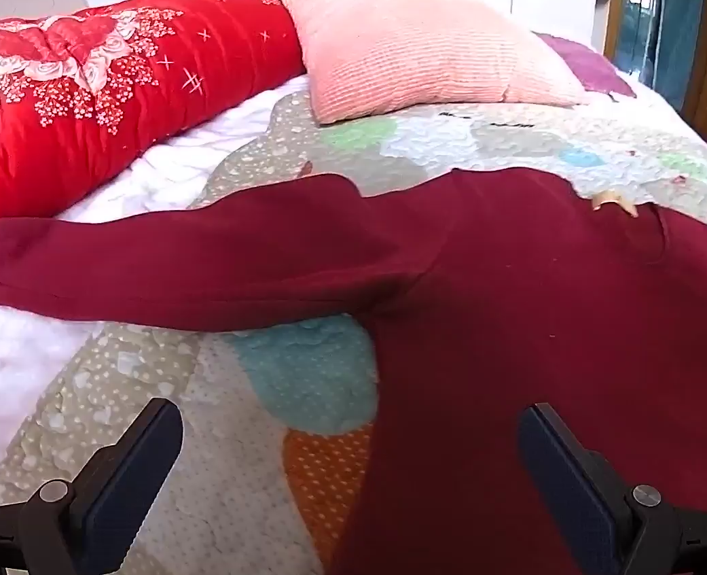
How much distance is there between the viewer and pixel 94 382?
0.208 m

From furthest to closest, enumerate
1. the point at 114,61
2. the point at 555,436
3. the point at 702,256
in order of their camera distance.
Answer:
1. the point at 114,61
2. the point at 702,256
3. the point at 555,436

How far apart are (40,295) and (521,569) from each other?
0.364 meters

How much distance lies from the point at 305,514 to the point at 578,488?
0.122 meters

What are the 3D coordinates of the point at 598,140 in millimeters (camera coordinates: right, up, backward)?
(313, 189, -445)

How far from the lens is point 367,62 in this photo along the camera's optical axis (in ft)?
1.444

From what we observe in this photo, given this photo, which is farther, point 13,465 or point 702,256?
point 702,256

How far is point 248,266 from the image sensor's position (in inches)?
10.17

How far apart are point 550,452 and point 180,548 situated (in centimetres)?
15.2

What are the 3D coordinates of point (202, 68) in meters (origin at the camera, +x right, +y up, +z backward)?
(-0.189, 0.276, -0.451)

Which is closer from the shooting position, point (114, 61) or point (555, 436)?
point (555, 436)

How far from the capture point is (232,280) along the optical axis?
250 mm

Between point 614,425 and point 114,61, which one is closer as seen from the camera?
point 614,425

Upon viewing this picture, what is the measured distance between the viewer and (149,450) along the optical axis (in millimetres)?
88

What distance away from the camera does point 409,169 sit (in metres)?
0.390

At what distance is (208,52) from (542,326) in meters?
0.498

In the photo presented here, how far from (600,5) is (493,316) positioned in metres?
2.718

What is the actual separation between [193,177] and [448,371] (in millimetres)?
323

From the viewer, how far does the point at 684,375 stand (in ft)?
0.619

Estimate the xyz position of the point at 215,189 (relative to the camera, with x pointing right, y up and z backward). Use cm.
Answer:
(-12.8, 9.1, -36.9)

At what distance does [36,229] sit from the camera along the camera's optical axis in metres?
0.298

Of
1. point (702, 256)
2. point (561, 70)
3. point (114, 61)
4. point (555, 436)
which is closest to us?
point (555, 436)

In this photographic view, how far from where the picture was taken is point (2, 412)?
189 millimetres
